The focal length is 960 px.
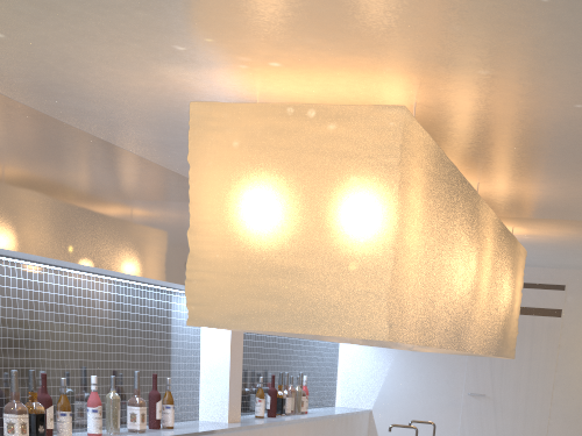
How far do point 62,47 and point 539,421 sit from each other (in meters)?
3.85

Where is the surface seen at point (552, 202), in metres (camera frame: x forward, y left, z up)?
(3.40, -0.84, 0.05)

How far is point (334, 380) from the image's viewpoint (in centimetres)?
569

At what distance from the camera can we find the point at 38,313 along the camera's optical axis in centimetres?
293

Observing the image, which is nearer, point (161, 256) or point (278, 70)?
point (278, 70)

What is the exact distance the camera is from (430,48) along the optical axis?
6.39 ft

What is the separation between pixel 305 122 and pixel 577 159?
91 cm

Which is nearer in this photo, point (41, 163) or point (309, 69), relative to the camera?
point (309, 69)

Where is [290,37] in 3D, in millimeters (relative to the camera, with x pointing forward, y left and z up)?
(1974, -3, 279)

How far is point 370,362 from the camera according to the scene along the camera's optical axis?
5.70m

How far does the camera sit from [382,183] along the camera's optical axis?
6.77 ft

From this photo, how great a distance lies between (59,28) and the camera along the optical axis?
2067mm

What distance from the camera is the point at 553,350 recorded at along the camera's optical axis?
212 inches

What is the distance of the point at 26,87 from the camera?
2548mm

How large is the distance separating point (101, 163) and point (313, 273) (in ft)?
3.75

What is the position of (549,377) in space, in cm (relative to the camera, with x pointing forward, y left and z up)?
(536, -140, -77)

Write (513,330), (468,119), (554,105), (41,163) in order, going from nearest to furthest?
1. (554,105)
2. (468,119)
3. (41,163)
4. (513,330)

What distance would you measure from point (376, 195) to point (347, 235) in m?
0.09

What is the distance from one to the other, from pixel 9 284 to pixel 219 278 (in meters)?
0.90

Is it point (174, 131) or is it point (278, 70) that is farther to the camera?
point (174, 131)

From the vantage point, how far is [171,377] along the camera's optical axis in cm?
371

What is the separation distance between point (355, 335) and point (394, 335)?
3.6 inches

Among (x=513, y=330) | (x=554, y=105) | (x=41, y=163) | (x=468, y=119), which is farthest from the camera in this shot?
(x=513, y=330)
